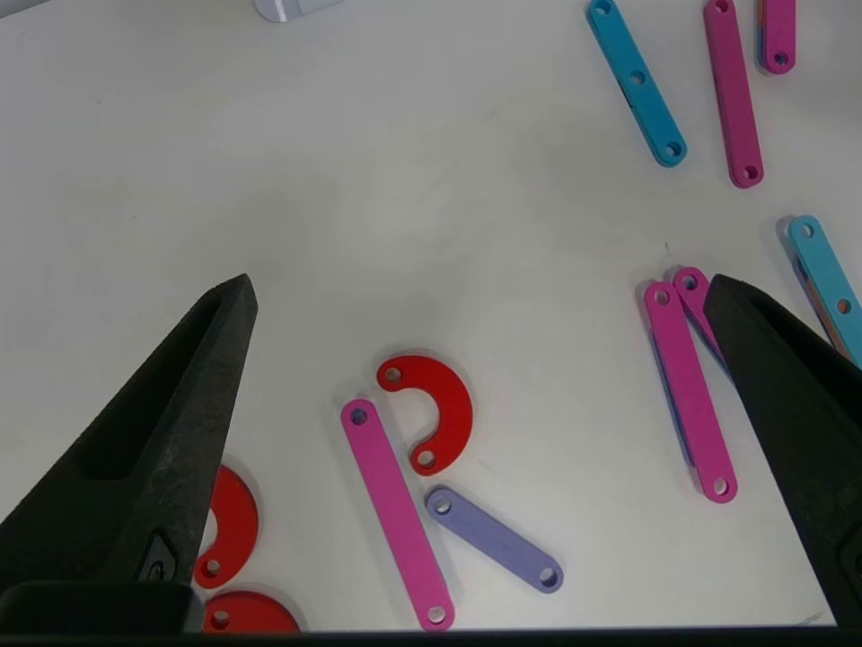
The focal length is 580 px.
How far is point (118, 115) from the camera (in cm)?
34.7
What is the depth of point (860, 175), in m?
0.37
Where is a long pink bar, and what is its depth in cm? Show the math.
Location: (663, 302)
Opposite edges: (655, 283), (723, 502)
Size in the image = sqrt((723 - 655)^2 + (502 - 283)^2) = 229 px
True size: about 13.0 cm
Depth = focal length * true size / size in the image = 580 * 13.0 / 229 = 32.9 cm
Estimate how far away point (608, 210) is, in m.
0.35
